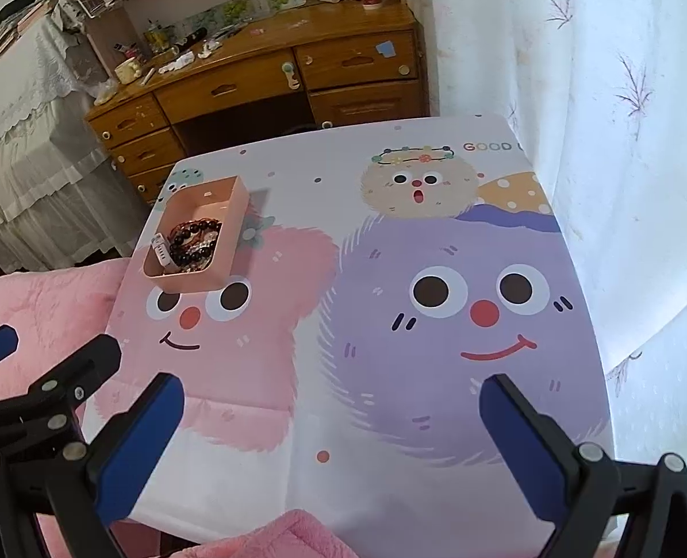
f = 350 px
which is deeper pixel (472,161) or pixel (125,176)
Options: pixel (125,176) | pixel (472,161)
Answer: pixel (125,176)
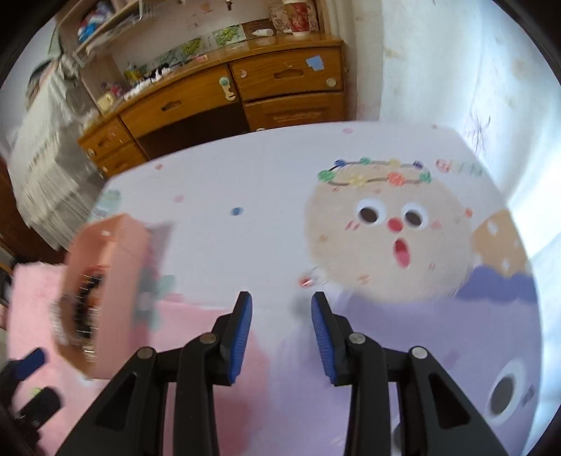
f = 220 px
which is deeper pixel (401,275) or pixel (240,107)
Options: pixel (240,107) | pixel (401,275)
Answer: pixel (240,107)
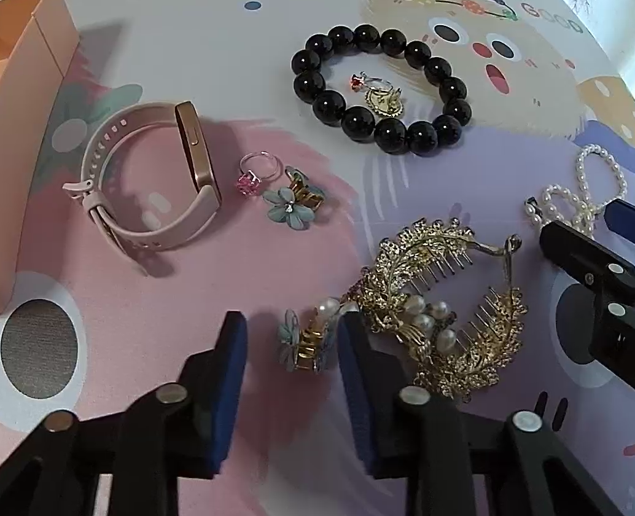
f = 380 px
which is deeper pixel (251,86) or pixel (158,343)
Options: pixel (158,343) | pixel (251,86)
Answer: pixel (251,86)
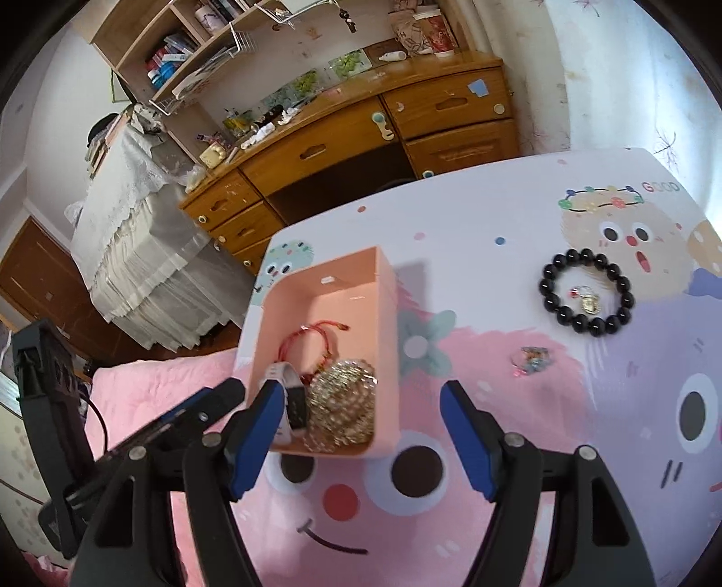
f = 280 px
which is deeper pixel (416,273) or pixel (354,374)
Options: pixel (354,374) | pixel (416,273)
Answer: pixel (416,273)
